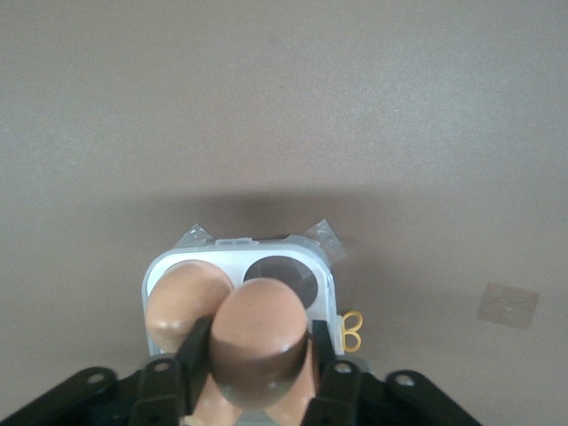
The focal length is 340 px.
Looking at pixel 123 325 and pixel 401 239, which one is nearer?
pixel 401 239

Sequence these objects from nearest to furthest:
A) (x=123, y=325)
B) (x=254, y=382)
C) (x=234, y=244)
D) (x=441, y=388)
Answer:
(x=254, y=382) < (x=234, y=244) < (x=441, y=388) < (x=123, y=325)

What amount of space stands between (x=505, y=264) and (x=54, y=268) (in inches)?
11.18

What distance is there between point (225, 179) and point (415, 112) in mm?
114

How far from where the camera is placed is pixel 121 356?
23.5 centimetres

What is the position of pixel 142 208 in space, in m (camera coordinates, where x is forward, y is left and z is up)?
(0.216, 0.091, 0.004)

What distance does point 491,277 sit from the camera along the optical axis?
194 mm

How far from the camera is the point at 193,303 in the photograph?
153 mm

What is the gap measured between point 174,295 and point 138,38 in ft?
0.500

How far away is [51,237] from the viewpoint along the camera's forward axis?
228 millimetres

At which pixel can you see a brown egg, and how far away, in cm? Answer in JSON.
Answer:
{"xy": [261, 334], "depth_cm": 13.0}

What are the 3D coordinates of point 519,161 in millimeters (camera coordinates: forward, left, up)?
(183, -126, 28)

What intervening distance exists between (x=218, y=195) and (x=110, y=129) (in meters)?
0.080

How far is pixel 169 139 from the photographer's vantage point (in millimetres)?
207

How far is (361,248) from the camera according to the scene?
202 millimetres

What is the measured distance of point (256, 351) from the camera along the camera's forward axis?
12.6 centimetres

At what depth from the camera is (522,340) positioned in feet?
0.647
